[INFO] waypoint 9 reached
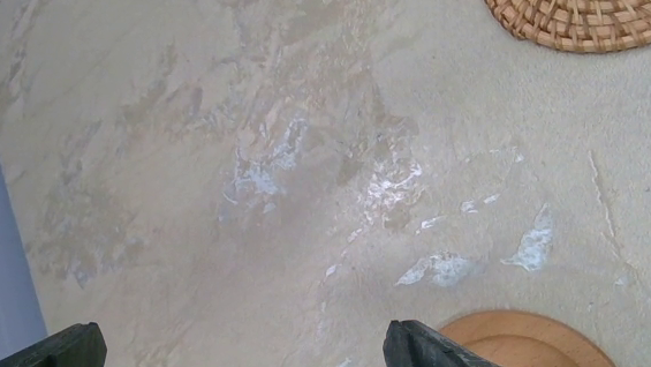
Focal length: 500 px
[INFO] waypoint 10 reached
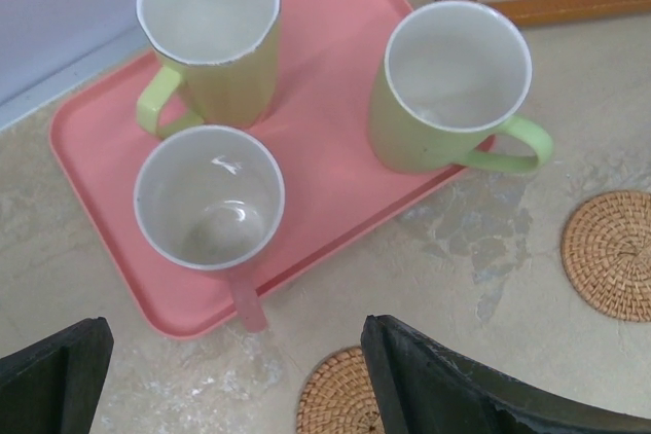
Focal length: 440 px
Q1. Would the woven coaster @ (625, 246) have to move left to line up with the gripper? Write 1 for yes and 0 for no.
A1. 1

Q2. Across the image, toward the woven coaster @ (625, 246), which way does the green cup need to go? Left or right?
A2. Right

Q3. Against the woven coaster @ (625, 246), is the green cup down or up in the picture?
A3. Up

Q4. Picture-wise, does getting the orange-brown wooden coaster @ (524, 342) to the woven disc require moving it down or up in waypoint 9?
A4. Up

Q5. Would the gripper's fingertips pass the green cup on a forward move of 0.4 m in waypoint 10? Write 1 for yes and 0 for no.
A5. 1

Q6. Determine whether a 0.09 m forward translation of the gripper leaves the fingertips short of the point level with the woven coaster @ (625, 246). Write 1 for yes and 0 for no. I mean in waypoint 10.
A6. 1

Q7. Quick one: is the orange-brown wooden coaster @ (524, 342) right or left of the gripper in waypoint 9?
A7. Right

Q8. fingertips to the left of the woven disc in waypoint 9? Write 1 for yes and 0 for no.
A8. 1

